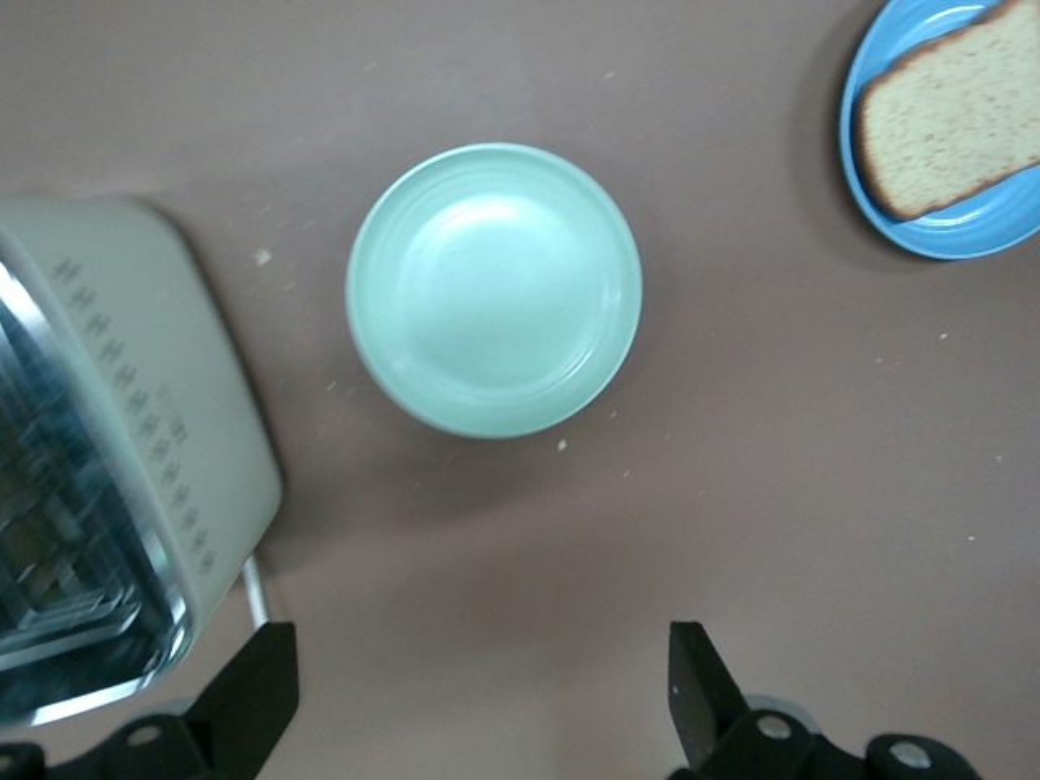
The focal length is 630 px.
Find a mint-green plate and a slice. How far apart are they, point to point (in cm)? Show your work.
Mint-green plate: pixel (496, 280), depth ~ 44.4 cm
Slice: pixel (948, 122), depth ~ 42.8 cm
Offset across the image ~ 32.8 cm
Depth offset = 44.4 - 42.8 = 1.6 cm
Total distance = sqrt(offset across the image**2 + depth offset**2) = sqrt(32.8**2 + 1.6**2) = 32.8 cm
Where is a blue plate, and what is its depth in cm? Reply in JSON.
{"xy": [980, 226], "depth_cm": 45.7}
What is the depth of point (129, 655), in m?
0.31
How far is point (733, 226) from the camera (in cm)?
45.5
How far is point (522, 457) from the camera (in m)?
0.49
